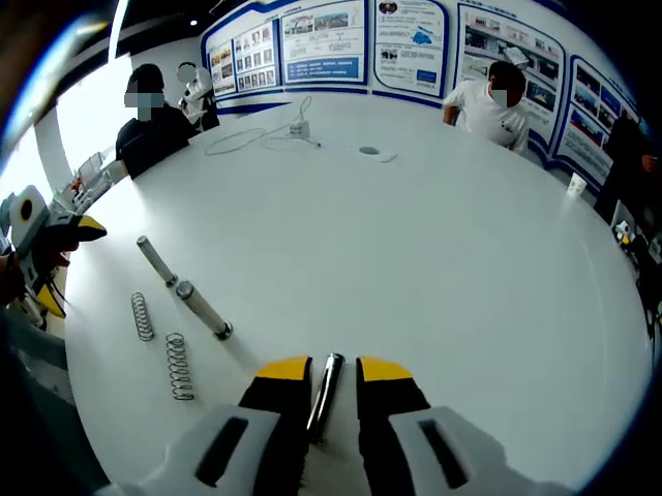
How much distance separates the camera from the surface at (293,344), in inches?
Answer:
5.4 in
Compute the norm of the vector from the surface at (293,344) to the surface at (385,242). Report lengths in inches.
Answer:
4.9 in
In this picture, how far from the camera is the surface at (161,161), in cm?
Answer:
45.6 cm
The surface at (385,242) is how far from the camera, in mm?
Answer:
203 mm
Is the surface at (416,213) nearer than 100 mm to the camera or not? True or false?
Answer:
False
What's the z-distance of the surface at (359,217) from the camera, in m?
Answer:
0.229 m
